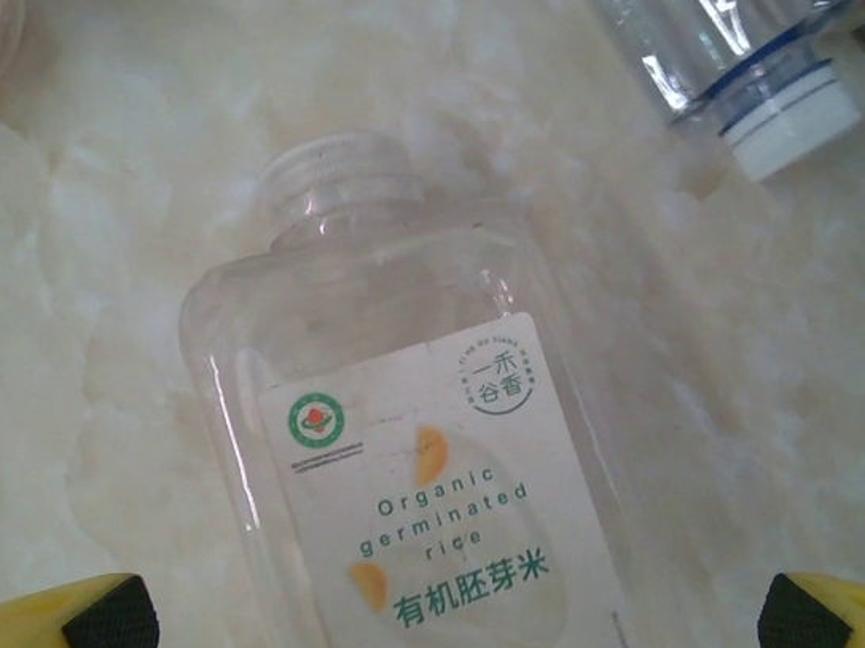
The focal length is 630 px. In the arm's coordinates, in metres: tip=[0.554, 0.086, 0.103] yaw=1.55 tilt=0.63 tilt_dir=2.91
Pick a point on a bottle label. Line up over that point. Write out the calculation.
Bottle label: at (469, 594)
Where the gripper would land: (433, 571)
Error right in the image ≈ 0.007 m
Error up in the image ≈ -0.005 m
Image right, in the arm's axes = (cos(yaw), sin(yaw)) = (cos(1.55), sin(1.55)) = (0.021, 1.000)
Image up, in the arm's axes = (-sin(yaw), cos(yaw)) = (-1.000, 0.021)
Move = error right · image right + error up · image up = 0.007 · (0.021, 1.000) + (-0.005) · (-1.000, 0.021) = (0.005, 0.007) m
Goal = tip + move = (0.554, 0.086) + (0.005, 0.007) = (0.559, 0.093) m
Length of the move = √(0.005² + 0.007²) = 0.009 m
Lined up before the move (within 0.02 m)? 0.009 < 0.02, so yes
